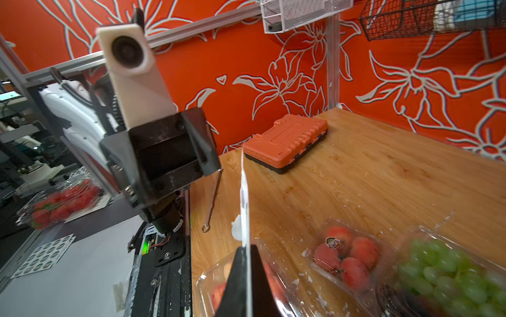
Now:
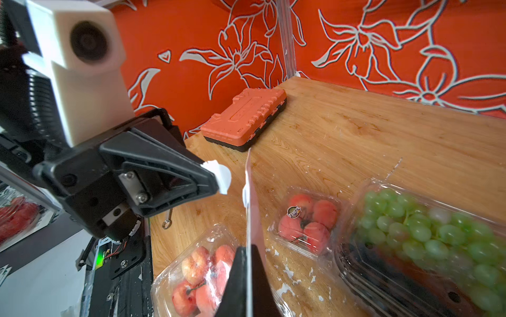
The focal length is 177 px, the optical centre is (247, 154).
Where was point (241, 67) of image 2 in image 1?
[285, 94]
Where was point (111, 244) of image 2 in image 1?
[155, 235]
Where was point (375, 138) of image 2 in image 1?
[423, 184]
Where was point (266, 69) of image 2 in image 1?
[308, 98]
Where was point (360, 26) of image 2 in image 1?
[413, 70]
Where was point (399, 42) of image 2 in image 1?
[458, 90]
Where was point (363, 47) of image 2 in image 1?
[415, 90]
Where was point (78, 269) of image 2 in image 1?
[128, 251]
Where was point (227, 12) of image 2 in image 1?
[280, 46]
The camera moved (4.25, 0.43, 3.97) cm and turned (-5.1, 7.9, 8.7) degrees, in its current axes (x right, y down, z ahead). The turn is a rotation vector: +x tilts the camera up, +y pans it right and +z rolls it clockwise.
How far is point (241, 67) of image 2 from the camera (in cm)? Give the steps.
In image 1: (285, 94)
Lens distortion: small, but non-square pixels can throw off triangulation
Depth by eye ≈ 73.5 cm
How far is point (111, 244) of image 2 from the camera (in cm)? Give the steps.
In image 1: (155, 235)
Lens distortion: small, but non-square pixels can throw off triangulation
Depth by eye ≈ 41.9 cm
